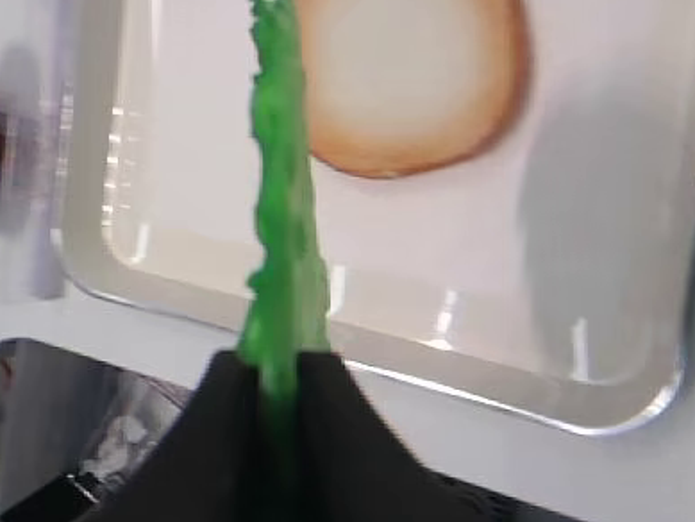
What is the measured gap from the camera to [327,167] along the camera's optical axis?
1.114 ft

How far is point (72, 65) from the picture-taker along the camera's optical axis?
0.374 meters

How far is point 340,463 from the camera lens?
0.088 metres

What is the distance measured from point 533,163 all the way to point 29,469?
1.152 meters

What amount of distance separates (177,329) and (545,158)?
6.95 inches

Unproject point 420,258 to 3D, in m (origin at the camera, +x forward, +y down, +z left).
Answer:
(0.346, -0.001, -0.029)

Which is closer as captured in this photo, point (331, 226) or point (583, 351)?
point (583, 351)

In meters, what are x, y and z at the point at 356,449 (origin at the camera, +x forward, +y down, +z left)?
(0.091, 0.019, -0.001)

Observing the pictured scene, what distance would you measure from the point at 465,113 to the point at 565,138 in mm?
38

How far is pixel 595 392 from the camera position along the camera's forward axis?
1.054ft

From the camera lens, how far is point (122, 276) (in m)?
0.388

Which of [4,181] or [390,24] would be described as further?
[4,181]

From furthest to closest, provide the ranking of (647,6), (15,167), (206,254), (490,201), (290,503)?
(15,167)
(206,254)
(490,201)
(647,6)
(290,503)

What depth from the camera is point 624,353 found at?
320mm

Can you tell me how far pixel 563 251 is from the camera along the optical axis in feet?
1.068

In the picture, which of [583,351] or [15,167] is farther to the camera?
[15,167]

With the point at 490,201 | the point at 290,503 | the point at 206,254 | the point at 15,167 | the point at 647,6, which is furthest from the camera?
the point at 15,167

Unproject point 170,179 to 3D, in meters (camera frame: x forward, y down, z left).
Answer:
(0.382, -0.036, 0.079)

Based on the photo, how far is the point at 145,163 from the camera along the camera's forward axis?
15.17 inches

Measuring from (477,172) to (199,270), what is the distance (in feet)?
0.424

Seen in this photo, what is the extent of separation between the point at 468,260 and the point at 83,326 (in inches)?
7.42

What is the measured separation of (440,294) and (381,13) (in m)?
0.109

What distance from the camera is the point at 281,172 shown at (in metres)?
0.119
